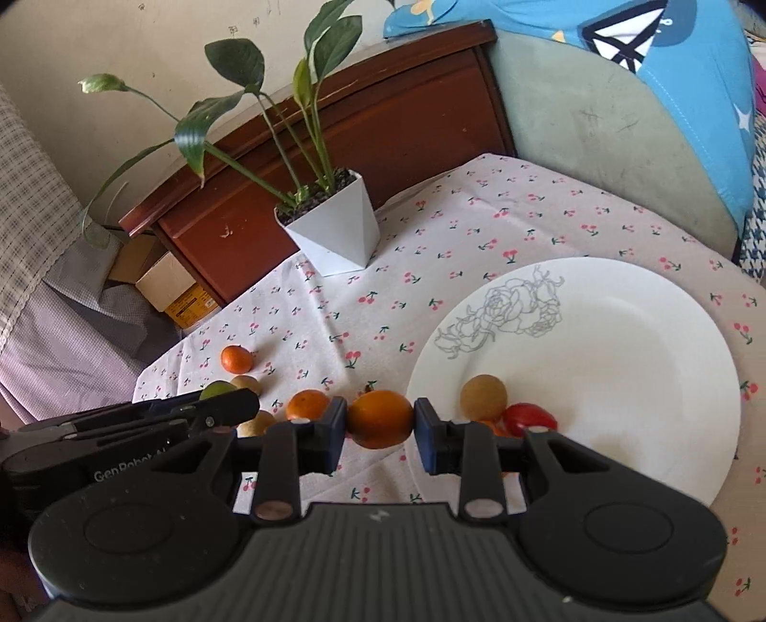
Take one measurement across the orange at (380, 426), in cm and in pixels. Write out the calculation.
Actual span ≈ 2.3 cm
Opposite edges: (380, 390), (380, 449)
Span in the image = 449 - 390 = 59 px
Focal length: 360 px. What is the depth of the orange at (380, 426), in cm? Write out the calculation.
Distance = focal length · actual span / span in the image = 360 · 2.3 / 59 = 14.0 cm
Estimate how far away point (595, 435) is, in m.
0.159
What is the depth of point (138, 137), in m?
0.572
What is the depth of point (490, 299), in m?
0.240
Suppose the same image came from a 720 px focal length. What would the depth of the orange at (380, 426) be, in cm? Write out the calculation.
Distance = focal length · actual span / span in the image = 720 · 2.3 / 59 = 28.1 cm
